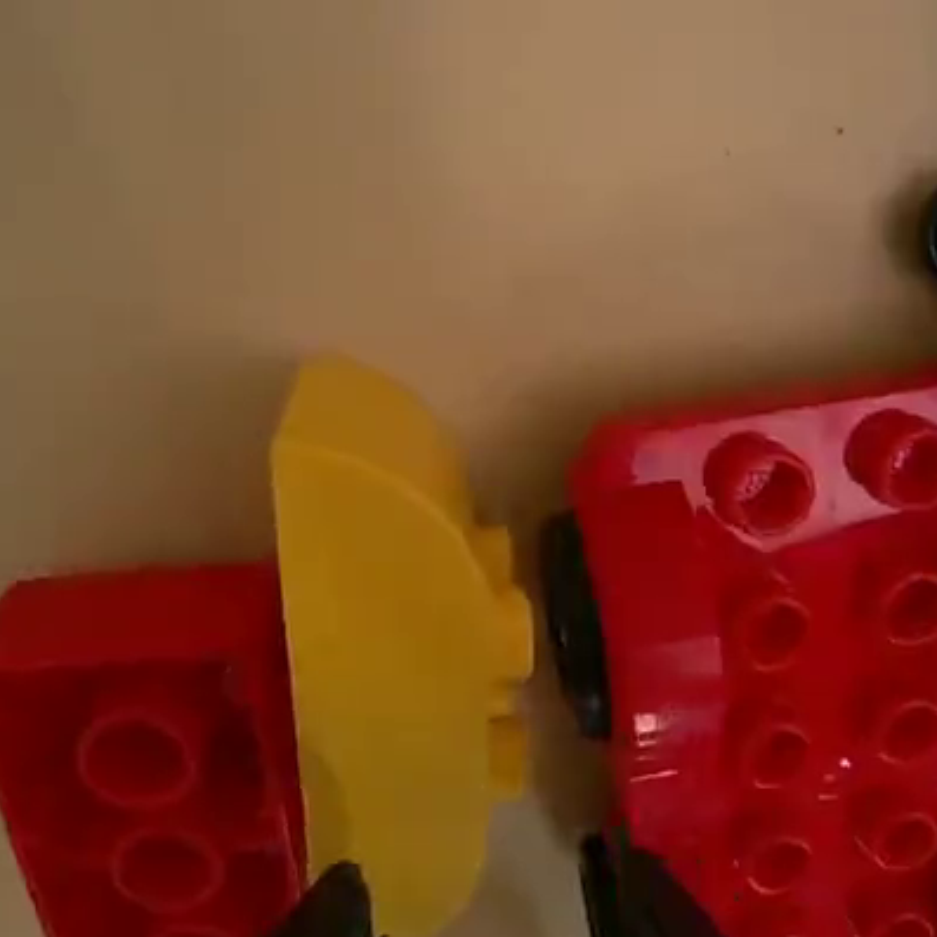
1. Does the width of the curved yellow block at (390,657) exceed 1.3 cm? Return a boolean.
true
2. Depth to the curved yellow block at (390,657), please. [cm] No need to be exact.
Around 9 cm.
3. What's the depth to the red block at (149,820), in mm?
Roughly 100 mm.
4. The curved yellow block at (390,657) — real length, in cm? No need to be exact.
I'd say 6 cm.
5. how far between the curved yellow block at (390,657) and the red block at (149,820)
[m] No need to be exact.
Best guess: 0.03 m.
